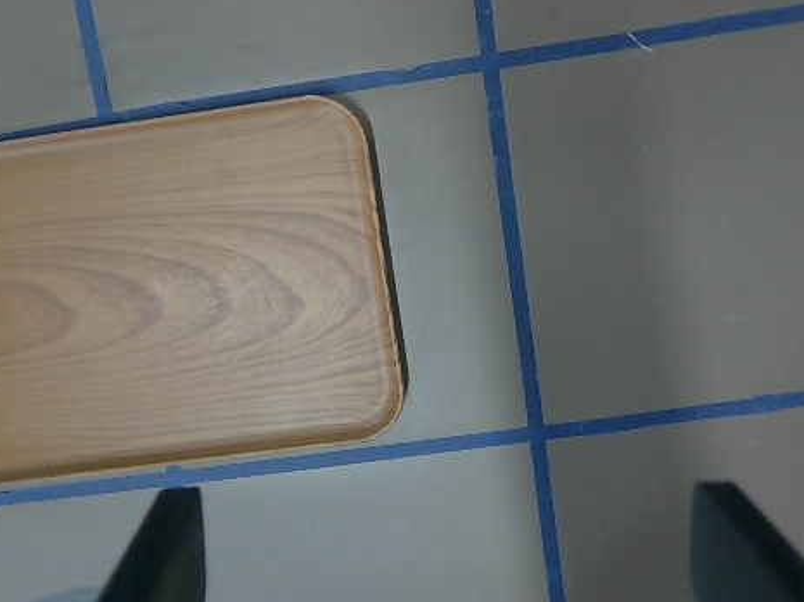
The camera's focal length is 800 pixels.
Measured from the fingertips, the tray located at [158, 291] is 39.3cm away.
